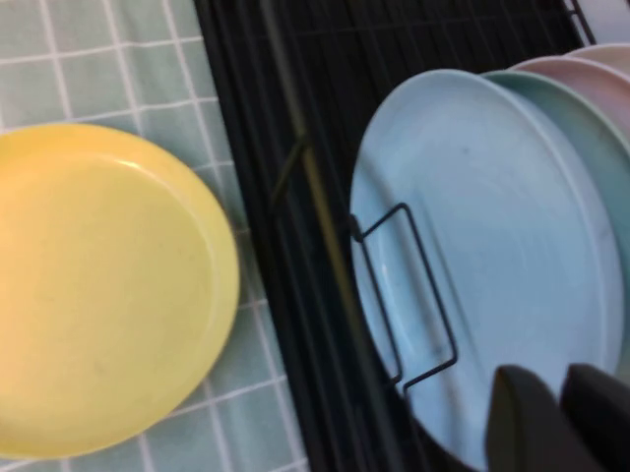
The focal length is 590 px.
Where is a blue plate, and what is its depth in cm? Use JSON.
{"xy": [495, 186], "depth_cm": 26.3}
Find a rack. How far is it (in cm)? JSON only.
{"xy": [305, 69], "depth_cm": 41.0}
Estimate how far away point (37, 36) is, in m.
0.38
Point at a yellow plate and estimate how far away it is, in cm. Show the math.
Position in the image: (119, 265)
Edges: (119, 132), (119, 441)
Size in the image = 441 - 132 = 309 px
Real size ~ 17.6 cm
Depth = focal length * real size / size in the image = 590 * 17.6 / 309 = 33.6 cm
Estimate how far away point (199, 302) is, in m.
0.34
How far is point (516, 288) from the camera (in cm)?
26.1
